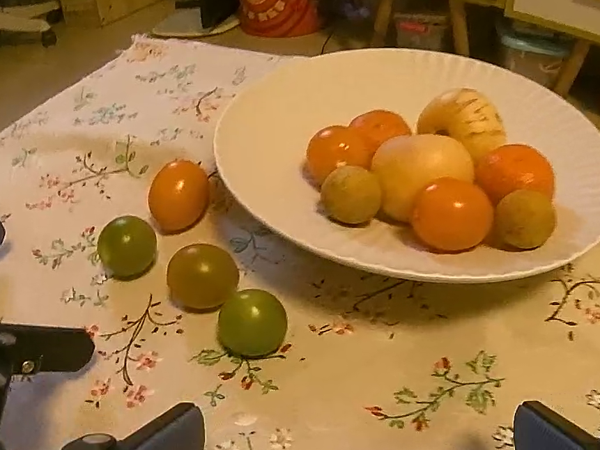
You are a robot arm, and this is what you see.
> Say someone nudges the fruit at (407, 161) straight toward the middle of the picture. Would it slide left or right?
Left.
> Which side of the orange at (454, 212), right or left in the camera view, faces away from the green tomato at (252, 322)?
Right.
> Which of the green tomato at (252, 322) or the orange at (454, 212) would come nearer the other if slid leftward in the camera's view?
The orange.
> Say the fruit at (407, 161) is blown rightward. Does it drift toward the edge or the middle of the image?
The edge.
